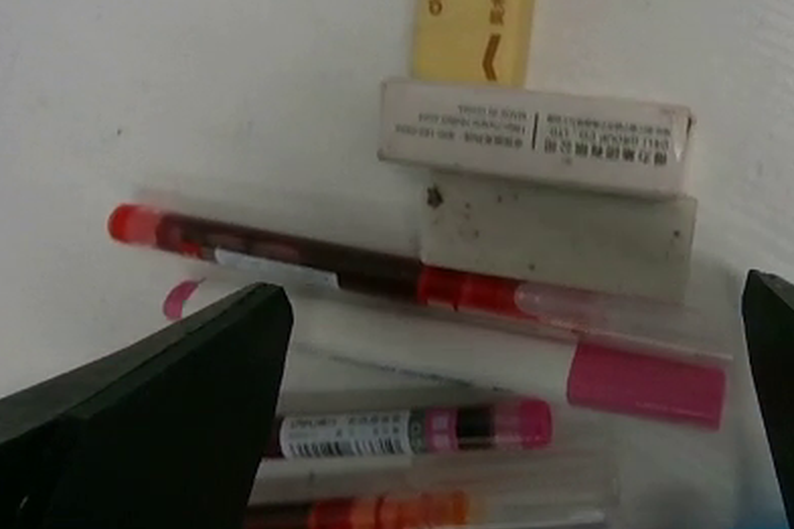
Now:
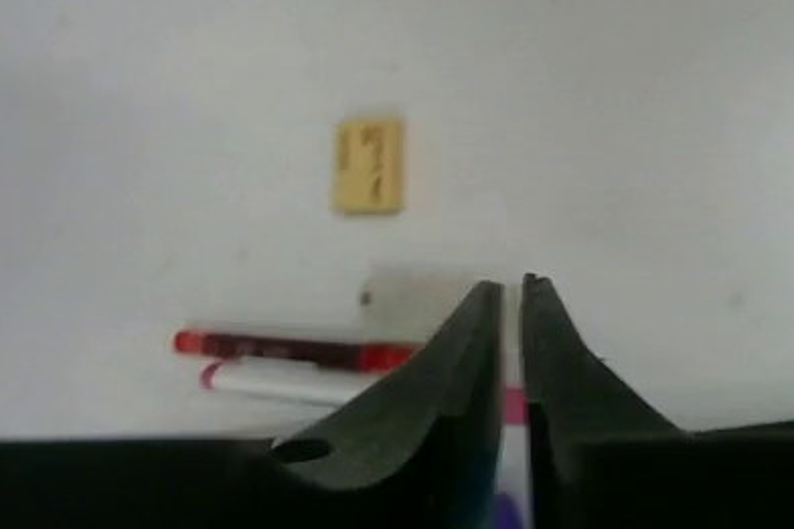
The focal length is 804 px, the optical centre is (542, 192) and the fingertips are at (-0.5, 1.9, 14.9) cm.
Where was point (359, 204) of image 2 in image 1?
[457, 76]
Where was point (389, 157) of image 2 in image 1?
[517, 1]
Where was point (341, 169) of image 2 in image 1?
[430, 10]
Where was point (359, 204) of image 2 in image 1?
[457, 76]
